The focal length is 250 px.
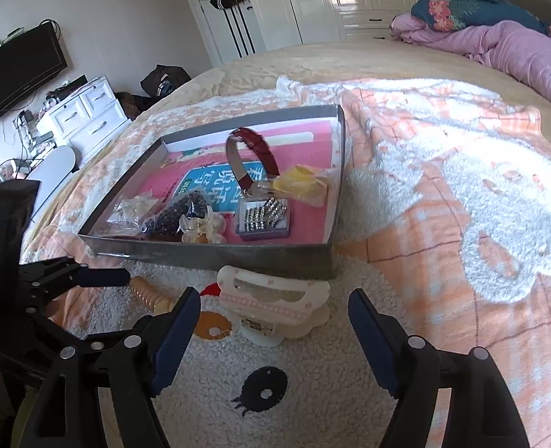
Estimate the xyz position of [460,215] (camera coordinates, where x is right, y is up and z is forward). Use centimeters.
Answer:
(15.0, 0.8, 15.8)

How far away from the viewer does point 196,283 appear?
19.3cm

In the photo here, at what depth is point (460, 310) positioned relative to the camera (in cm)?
11.0

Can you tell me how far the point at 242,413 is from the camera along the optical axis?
4.34 inches

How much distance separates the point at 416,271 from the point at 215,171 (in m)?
0.249

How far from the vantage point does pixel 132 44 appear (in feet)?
5.223

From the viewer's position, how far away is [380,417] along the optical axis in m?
0.088

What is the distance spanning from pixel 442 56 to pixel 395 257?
1086 mm

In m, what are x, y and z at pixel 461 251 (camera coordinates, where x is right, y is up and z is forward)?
(0.130, -0.019, 0.135)

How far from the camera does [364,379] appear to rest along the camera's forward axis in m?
0.107

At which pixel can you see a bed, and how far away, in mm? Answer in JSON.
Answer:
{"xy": [416, 71], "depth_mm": 489}

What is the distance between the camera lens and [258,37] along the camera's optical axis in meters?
2.509

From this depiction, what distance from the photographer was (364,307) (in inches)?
3.70

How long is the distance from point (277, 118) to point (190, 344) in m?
0.292

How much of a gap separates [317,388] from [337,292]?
0.210 ft

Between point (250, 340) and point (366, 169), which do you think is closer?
point (250, 340)

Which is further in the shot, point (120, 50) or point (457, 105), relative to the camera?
point (120, 50)

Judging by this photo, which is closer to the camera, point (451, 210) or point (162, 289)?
point (451, 210)
